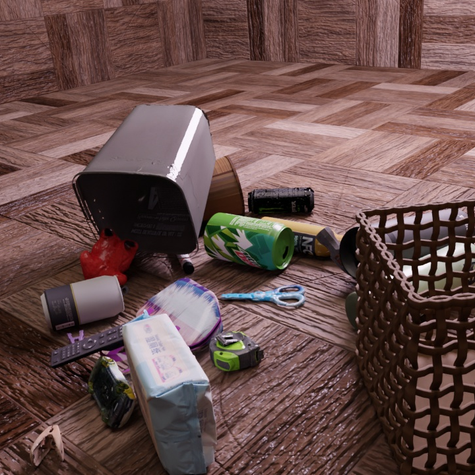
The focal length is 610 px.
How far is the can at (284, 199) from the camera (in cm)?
126.6
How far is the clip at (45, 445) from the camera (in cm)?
67.5
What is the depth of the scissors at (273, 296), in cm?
95.5
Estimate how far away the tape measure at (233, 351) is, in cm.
80.8
